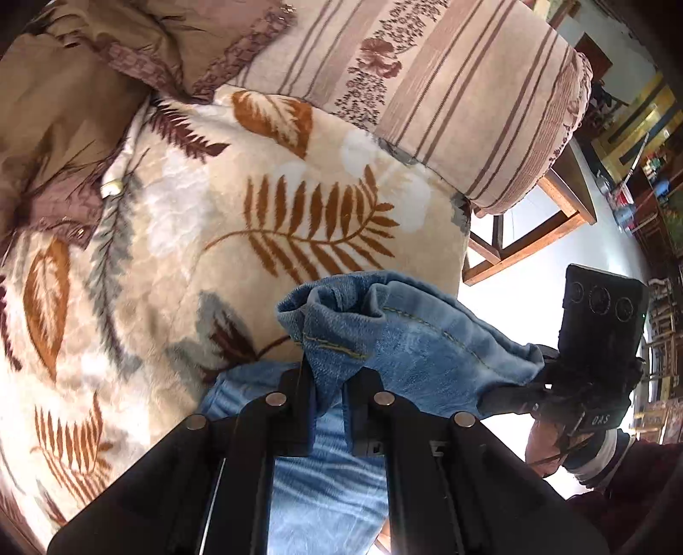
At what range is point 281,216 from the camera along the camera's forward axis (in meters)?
0.238

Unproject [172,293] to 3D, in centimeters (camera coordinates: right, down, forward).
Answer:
(-13.7, 1.3, 20.3)

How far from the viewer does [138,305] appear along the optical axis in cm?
19.1

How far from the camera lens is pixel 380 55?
0.720 feet

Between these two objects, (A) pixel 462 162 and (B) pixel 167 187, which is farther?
(A) pixel 462 162

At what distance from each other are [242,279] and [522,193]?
1.142 feet

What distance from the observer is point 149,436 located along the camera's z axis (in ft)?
0.504

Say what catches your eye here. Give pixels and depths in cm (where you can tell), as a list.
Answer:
- blue jeans (427, 354)
- striped pillow (448, 107): 23.1 cm
- brown crumpled quilt (64, 107)

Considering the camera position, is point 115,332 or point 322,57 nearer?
point 115,332

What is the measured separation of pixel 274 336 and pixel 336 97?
0.279m

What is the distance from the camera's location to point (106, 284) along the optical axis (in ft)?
0.633

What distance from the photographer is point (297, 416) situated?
0.237ft

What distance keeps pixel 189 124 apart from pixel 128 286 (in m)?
0.203

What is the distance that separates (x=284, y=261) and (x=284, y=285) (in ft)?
0.074

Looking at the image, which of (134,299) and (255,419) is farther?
(134,299)

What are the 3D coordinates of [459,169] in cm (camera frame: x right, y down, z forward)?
(15.9, -13.2, 26.9)

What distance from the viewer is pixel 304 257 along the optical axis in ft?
0.762

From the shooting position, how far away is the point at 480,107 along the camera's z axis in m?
0.215
